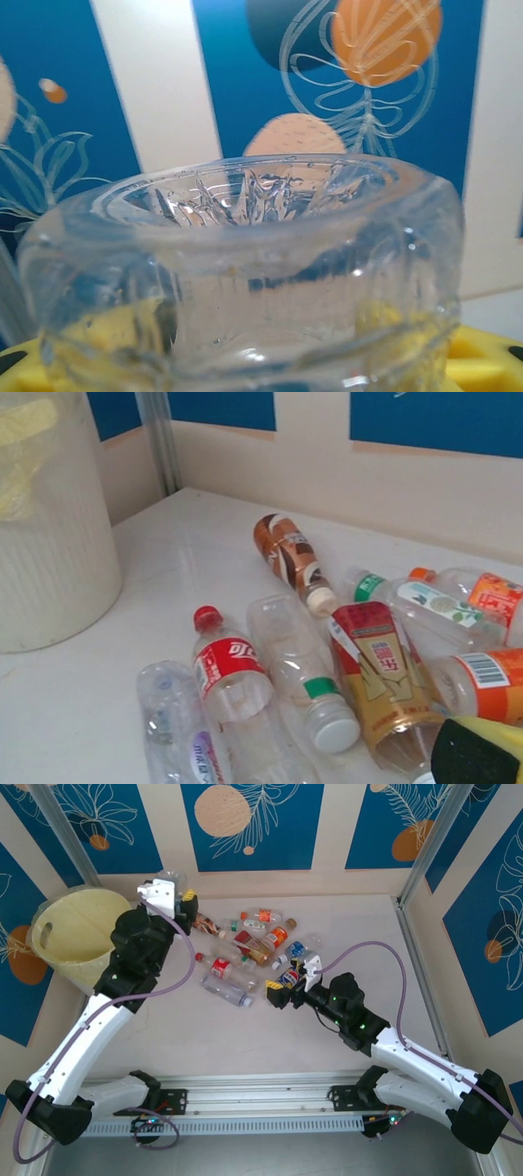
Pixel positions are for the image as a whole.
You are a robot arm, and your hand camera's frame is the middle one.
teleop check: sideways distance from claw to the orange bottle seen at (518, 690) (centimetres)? 22.7 right
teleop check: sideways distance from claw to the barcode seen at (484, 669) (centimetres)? 20.8 right
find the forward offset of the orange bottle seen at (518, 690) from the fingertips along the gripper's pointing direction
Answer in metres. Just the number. 0.189
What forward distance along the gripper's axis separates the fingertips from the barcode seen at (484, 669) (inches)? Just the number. 8.0
